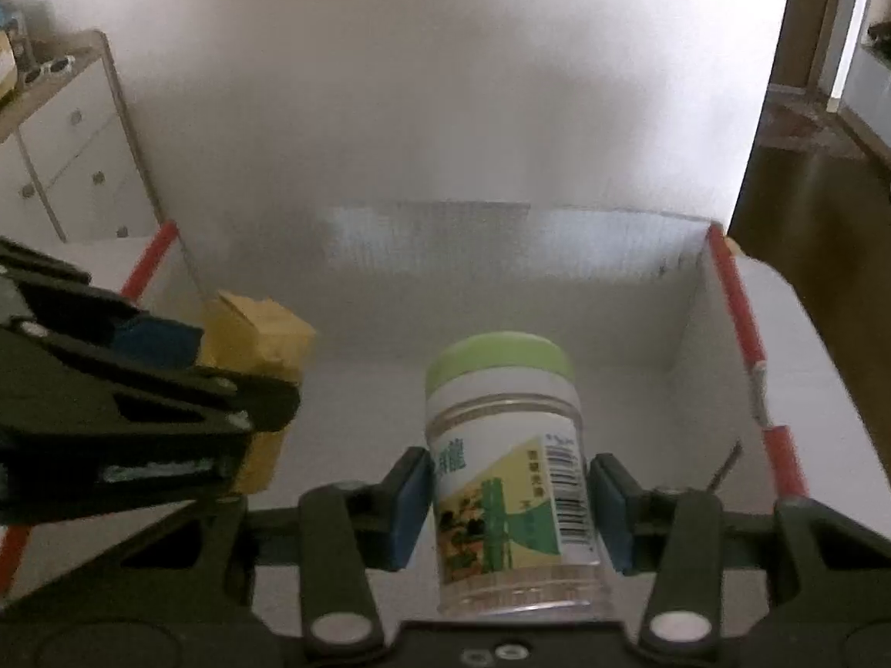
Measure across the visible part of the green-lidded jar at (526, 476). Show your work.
Physical size ≈ 3.7 cm
Endpoints: (435, 484), (585, 472)
Size in pixels = sqrt((585 - 435)^2 + (484 - 472)^2) = 150 px
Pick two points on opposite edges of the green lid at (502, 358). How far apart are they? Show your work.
Physical size ≈ 3.8 cm
Endpoints: (429, 366), (565, 353)
Size in pixels = sqrt((565 - 429)^2 + (366 - 353)^2) = 137 px
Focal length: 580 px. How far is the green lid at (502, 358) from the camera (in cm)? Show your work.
Depth = focal length * physical size / size in pixels = 580 * 3.8 / 137 = 16.1 cm
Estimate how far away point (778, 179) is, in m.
1.875
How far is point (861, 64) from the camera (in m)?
2.019
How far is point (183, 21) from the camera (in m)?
0.789
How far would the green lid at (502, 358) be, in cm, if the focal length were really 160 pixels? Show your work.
Depth = focal length * physical size / size in pixels = 160 * 3.8 / 137 = 4.4 cm
